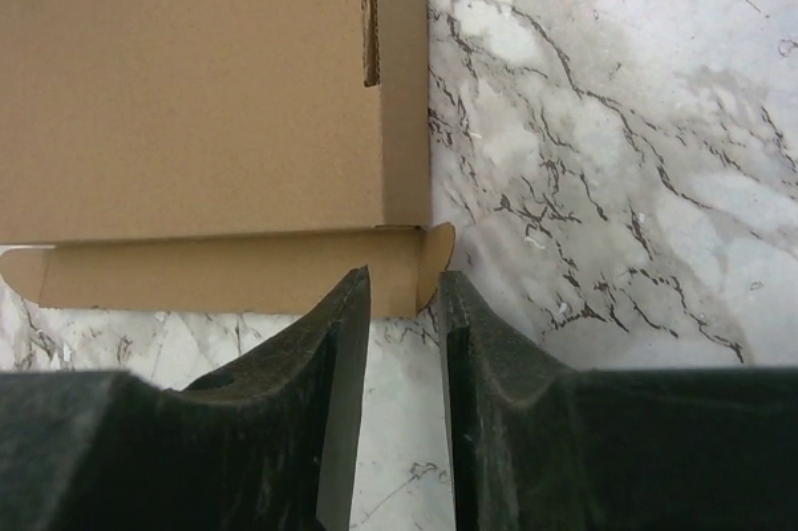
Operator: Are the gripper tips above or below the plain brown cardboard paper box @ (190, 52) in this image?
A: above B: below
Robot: B
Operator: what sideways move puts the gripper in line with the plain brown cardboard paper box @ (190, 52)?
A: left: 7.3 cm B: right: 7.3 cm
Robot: A
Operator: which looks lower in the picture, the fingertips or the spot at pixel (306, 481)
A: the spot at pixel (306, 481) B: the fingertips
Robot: A
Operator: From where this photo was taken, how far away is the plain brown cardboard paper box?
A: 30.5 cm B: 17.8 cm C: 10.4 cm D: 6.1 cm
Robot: B
